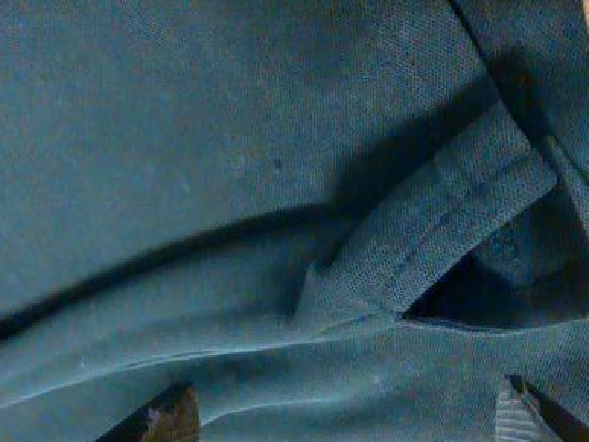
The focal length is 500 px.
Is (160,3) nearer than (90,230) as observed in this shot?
Yes

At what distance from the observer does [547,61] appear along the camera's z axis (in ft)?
0.368

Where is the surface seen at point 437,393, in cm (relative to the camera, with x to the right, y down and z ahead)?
(5.1, 6.2, 17.0)

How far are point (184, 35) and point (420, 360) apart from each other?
12.6 centimetres

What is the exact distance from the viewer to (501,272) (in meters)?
0.112

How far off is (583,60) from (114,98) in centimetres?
13.2

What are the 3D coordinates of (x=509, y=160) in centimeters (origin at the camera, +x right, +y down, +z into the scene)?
(4.6, -1.3, 10.2)

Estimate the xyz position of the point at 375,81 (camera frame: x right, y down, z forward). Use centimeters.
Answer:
(2.1, -3.6, 12.8)

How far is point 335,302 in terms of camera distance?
12.5cm

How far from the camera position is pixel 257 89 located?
141 mm

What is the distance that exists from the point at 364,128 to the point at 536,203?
0.051 meters

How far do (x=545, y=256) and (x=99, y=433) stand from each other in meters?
0.236

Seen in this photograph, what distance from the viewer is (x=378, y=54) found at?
0.410 ft

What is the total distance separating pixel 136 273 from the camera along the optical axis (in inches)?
7.64

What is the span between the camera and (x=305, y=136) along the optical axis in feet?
0.471

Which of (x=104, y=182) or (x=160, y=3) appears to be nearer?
(x=160, y=3)

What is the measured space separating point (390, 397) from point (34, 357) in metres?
0.156

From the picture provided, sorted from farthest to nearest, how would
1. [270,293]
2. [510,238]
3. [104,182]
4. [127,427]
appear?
1. [104,182]
2. [270,293]
3. [510,238]
4. [127,427]

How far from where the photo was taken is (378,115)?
0.435 feet

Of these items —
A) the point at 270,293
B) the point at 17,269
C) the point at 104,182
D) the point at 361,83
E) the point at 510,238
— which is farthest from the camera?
the point at 17,269

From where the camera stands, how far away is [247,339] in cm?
16.4

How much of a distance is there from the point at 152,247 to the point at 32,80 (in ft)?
0.216
